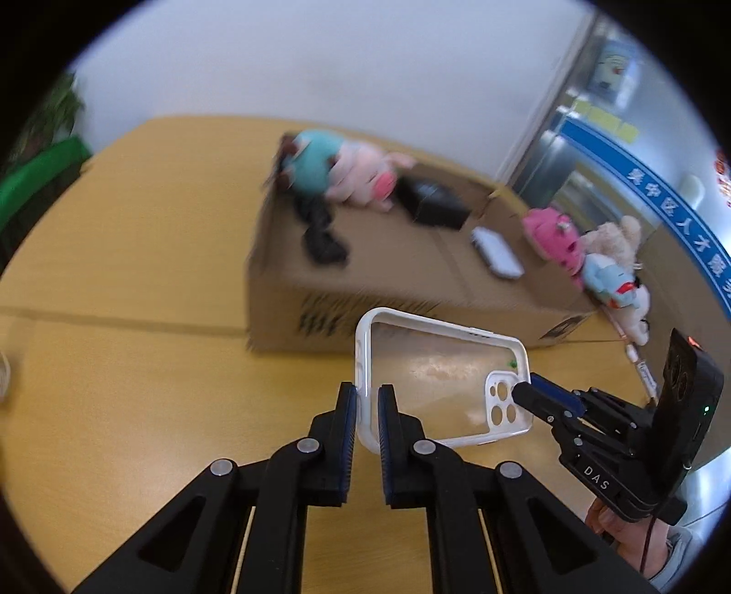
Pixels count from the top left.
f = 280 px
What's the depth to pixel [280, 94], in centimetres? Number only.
60.2

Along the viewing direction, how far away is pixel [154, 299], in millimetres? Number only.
210

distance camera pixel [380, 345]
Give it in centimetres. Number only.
14.9

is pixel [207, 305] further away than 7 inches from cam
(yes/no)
yes

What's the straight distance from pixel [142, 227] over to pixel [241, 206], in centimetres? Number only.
14.1

